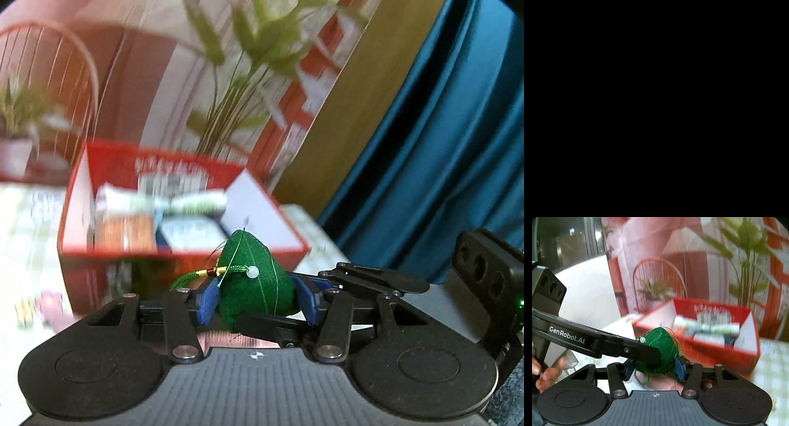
Question: Can you tell how far the teal curtain located at (x=442, y=147) is from the camera? Answer in a sentence.
Answer: The camera is 43.2 centimeters from the teal curtain located at (x=442, y=147).

Question: The green sachet located at (x=254, y=282) from the teal curtain located at (x=442, y=147), distance? Tell me briefly.
Answer: roughly 56.2 centimeters

Question: Distance of the red box located at (x=184, y=253) from the lens? Answer in a sentence.
Answer: It's 22.1 centimeters away.

Question: What's the z-distance of the surface at (x=183, y=132) from the camera? Answer in a sentence.
Answer: It's 51.4 centimeters away.

